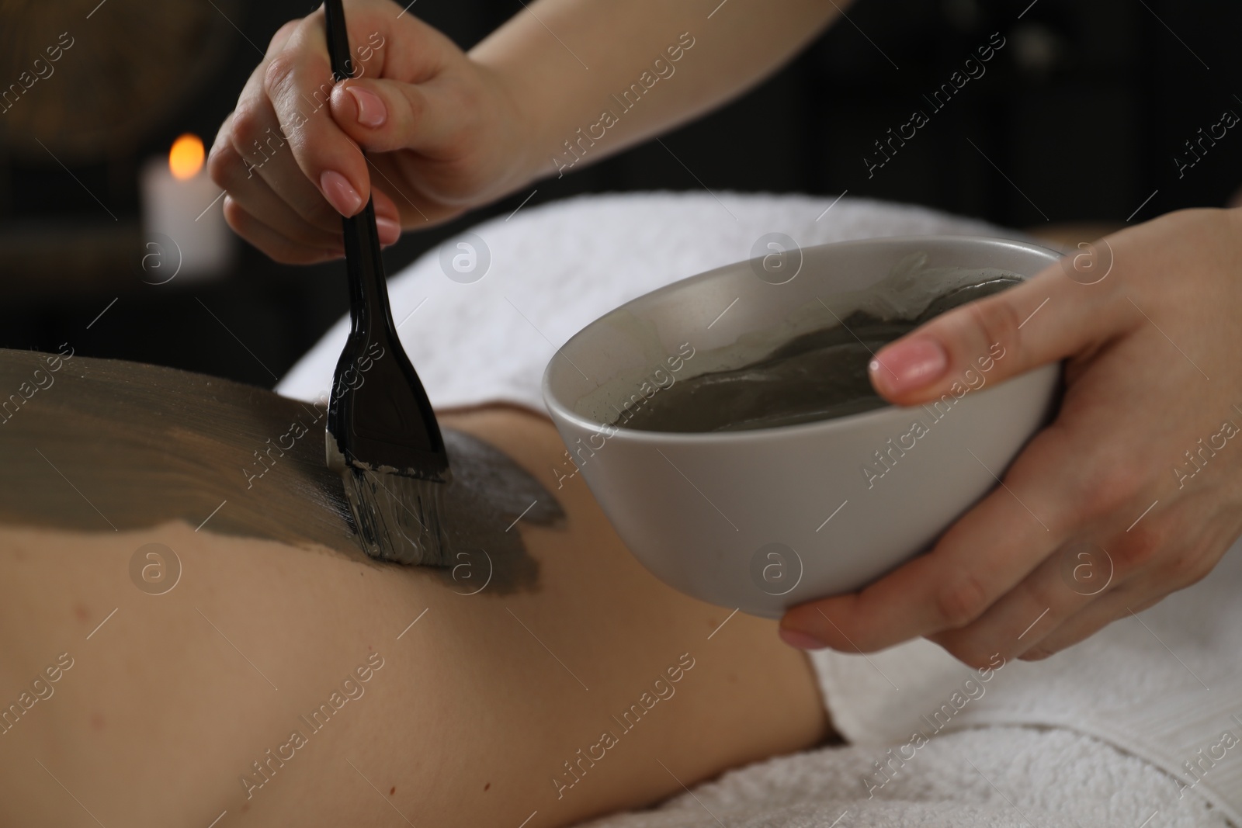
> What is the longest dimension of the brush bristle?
Approximately 0.037 metres
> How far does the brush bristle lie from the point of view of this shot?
Approximately 0.394 metres
